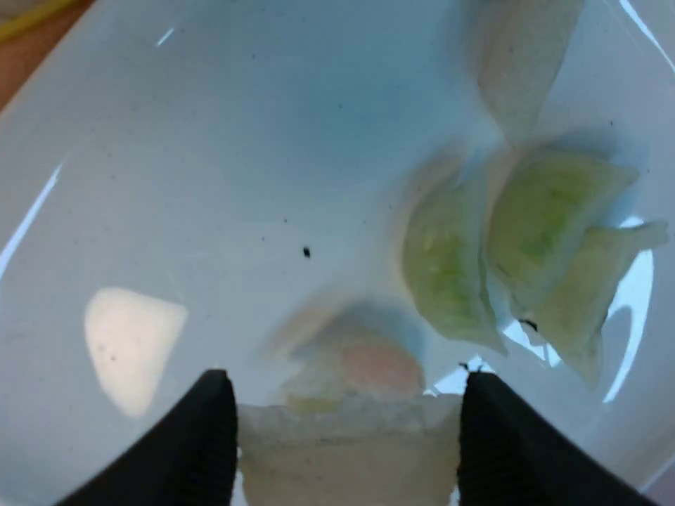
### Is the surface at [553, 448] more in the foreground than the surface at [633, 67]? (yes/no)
yes

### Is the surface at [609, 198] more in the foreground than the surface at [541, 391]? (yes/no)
yes

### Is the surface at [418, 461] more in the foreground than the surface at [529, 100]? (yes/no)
yes

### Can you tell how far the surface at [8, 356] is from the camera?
approximately 17.9 cm

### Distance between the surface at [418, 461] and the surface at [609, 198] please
approximately 11.8 cm

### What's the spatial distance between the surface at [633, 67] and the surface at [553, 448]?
approximately 14.6 cm

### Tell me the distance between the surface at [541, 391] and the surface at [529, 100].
approximately 10.4 cm

